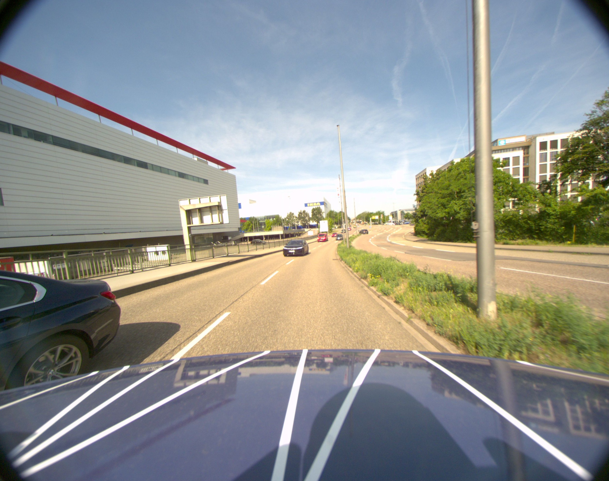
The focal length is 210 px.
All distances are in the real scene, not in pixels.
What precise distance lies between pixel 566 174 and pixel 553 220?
21.4 m

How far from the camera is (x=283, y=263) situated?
1518 centimetres

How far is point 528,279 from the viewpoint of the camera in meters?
6.57

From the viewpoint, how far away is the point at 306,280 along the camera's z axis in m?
8.85

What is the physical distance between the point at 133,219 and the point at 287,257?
44.6m

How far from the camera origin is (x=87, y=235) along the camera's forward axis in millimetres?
34089

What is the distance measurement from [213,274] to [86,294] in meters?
7.94

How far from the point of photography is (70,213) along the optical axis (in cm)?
3601

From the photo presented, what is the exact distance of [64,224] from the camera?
35305 mm

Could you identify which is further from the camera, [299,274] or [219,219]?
[219,219]

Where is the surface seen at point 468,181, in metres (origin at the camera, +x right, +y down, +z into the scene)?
(20.29, -7.69, 26.70)

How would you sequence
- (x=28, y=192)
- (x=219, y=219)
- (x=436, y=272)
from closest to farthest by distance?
(x=436, y=272) < (x=219, y=219) < (x=28, y=192)

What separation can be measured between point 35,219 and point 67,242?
6.24 meters

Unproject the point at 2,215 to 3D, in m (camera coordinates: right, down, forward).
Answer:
(-41.31, -3.74, 29.16)

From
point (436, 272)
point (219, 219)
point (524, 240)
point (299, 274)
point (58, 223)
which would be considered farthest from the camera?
point (58, 223)

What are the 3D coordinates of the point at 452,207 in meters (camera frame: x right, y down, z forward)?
(19.04, -4.63, 27.75)

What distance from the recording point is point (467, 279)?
6917mm

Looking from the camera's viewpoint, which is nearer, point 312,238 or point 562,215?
point 562,215

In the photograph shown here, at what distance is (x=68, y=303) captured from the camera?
2.36 meters

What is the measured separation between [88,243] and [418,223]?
217 feet

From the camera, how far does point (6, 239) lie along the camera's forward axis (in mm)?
26220

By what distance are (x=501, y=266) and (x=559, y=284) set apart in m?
3.69
